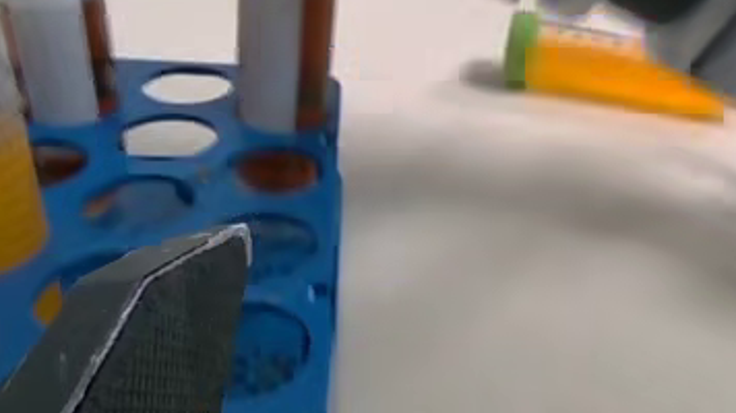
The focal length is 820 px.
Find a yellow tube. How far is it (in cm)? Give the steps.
Location: (586, 65)
Opposite edges: (610, 105), (622, 38)
Size in the image = sqrt((622 - 610)^2 + (105 - 38)^2) = 68 px
Real size ≈ 3.1 cm
Distance from the camera = focal length * real size / size in the image = 820 * 3.1 / 68 = 37.4 cm
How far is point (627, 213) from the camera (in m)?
0.30
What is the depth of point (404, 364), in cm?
22.6
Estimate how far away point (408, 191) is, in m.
0.30
